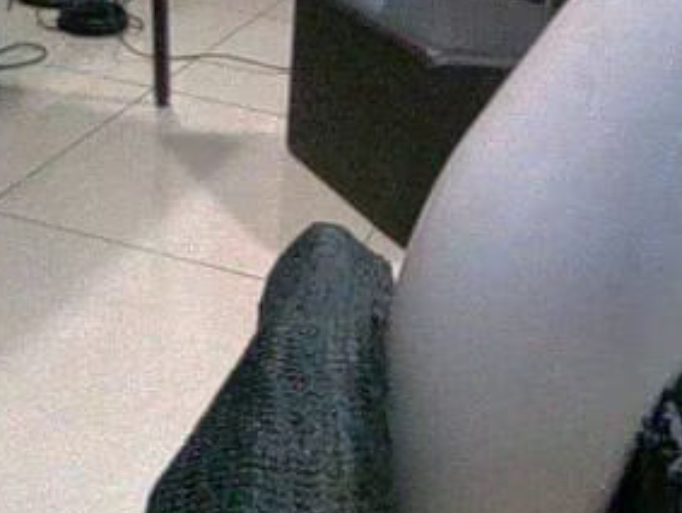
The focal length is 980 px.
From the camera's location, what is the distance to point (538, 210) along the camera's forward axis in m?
0.06

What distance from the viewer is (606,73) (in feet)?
0.20

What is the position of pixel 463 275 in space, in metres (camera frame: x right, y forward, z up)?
(0.009, 0.067, -0.001)

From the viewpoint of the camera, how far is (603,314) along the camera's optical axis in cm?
6.3

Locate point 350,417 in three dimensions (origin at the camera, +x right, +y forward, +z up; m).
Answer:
(0.001, 0.067, -0.011)

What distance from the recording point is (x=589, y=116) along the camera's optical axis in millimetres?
63

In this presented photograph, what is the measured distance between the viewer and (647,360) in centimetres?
6.4

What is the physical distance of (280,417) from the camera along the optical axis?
6.5 cm

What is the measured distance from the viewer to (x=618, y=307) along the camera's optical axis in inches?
2.48

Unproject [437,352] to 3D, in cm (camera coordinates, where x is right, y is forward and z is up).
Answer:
(0.7, 6.9, -0.7)

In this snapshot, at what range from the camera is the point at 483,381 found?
0.07 meters

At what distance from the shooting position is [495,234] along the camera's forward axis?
0.07 metres
